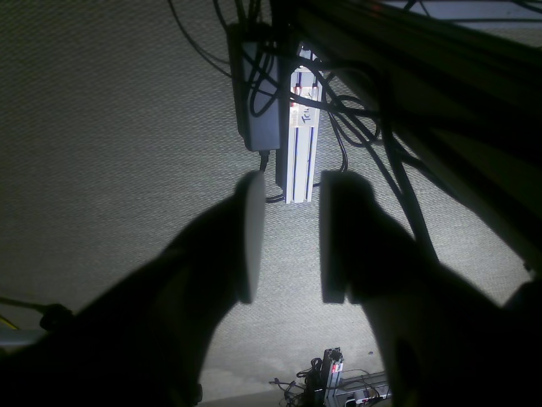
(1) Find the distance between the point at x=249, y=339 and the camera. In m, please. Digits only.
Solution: 1.211
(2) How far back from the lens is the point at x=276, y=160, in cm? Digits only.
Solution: 71.3
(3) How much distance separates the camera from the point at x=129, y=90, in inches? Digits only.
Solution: 23.9
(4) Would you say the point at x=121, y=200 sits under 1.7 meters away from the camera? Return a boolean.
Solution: true
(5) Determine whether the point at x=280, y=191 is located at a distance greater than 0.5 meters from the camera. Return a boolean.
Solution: true
